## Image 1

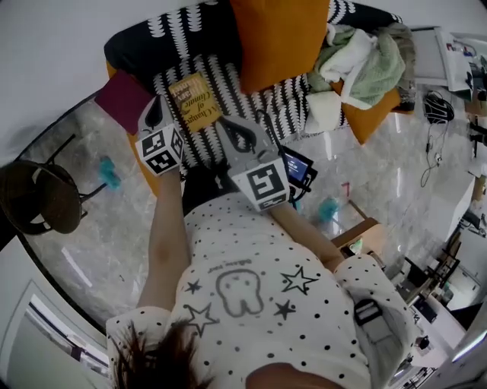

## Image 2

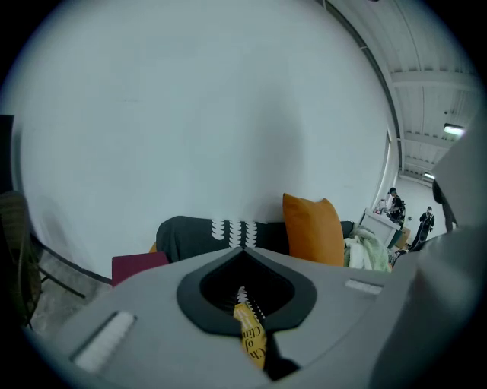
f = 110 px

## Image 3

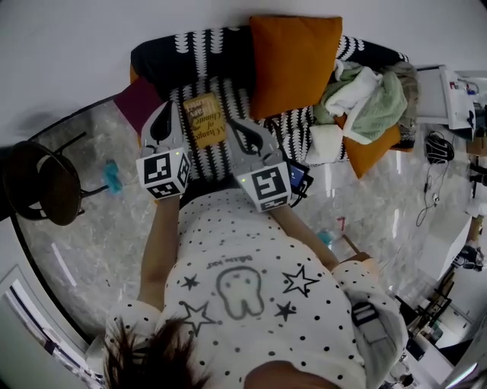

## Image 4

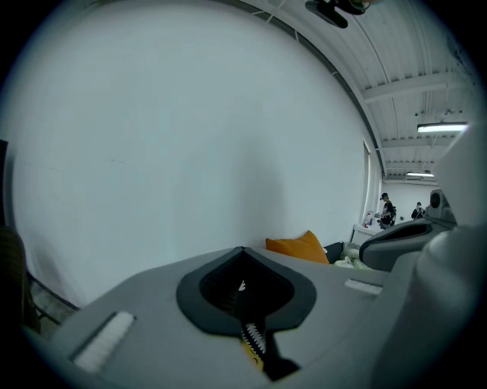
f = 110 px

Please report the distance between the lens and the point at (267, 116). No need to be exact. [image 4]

The depth is 48 centimetres.

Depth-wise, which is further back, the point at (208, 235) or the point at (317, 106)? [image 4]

The point at (317, 106), it's more distant.

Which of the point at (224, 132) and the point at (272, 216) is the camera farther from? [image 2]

That's the point at (272, 216).

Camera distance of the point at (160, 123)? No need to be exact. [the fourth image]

Somewhere near 31 centimetres.

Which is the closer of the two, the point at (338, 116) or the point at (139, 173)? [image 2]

the point at (139, 173)

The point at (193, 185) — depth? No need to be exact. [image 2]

36 centimetres from the camera.

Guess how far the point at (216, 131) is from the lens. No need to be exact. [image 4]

39 centimetres from the camera.

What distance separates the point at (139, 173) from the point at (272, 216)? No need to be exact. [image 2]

approx 53 centimetres

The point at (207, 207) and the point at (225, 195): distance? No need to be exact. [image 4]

Best guess: 8 centimetres.

